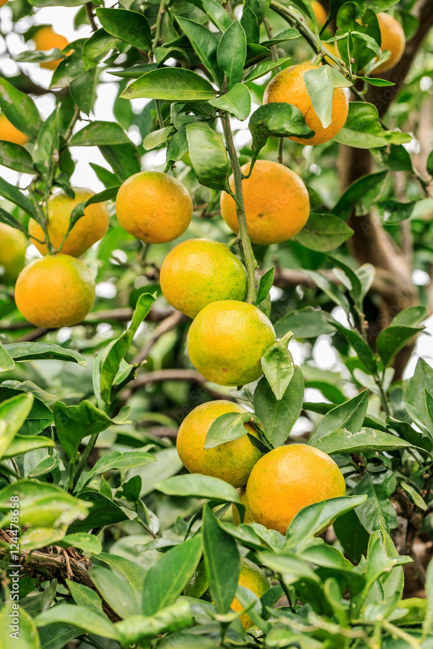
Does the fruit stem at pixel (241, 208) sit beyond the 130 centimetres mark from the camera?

no

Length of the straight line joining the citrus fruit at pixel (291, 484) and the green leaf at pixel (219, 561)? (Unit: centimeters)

about 8.5 centimetres

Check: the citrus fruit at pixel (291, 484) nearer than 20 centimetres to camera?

no

